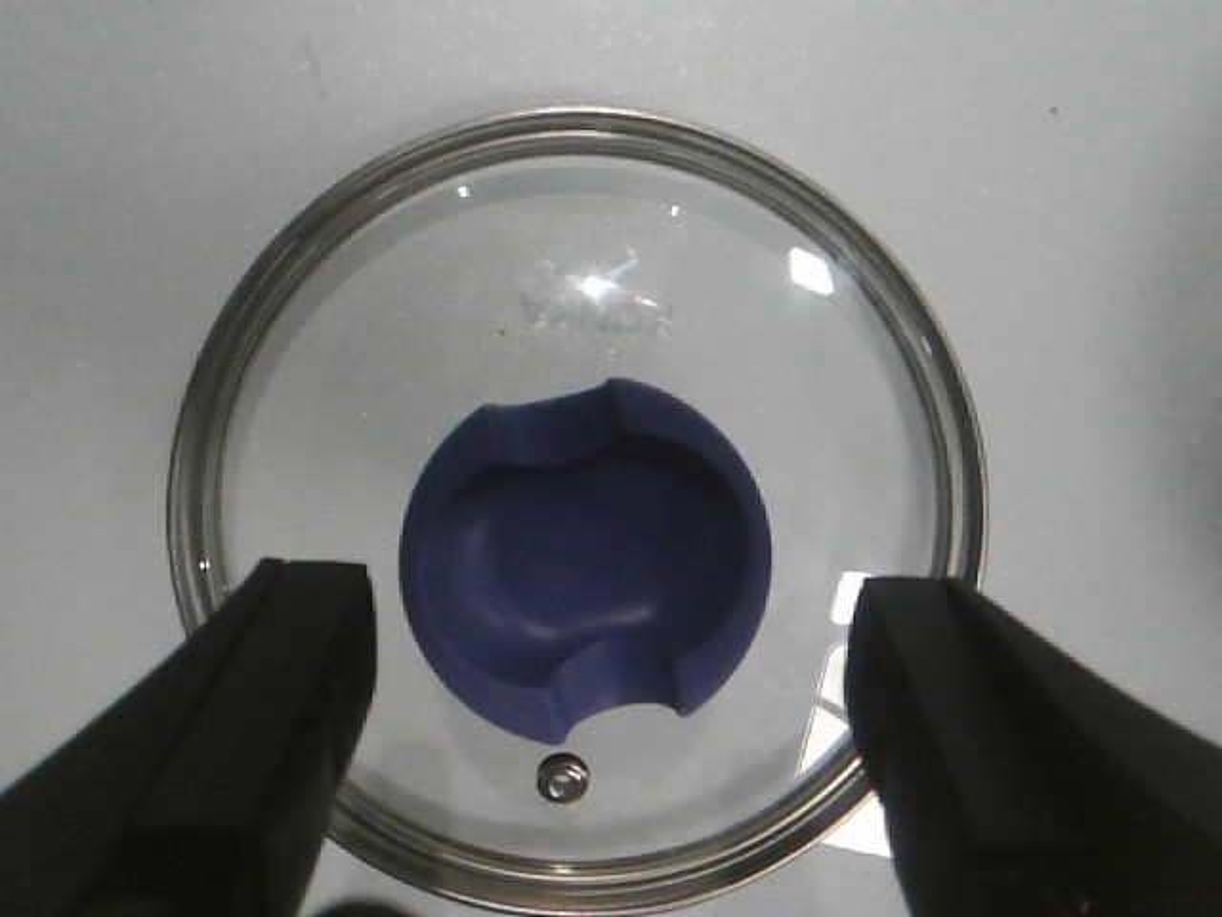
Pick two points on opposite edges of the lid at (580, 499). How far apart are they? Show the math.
True size ~ 17.8 cm
Edges: (354, 174), (817, 839)
Apparent size = sqrt((817 - 354)**2 + (839 - 174)**2) = 810 px
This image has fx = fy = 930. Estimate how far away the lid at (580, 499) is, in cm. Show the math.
Distance from the camera = focal length * true size / apparent size = 930 * 17.8 / 810 = 20.4 cm
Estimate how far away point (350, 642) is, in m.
0.097
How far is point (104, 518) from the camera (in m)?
0.207
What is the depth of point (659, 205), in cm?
20.9
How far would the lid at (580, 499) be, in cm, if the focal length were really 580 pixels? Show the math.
Distance from the camera = focal length * true size / apparent size = 580 * 17.8 / 810 = 12.7 cm
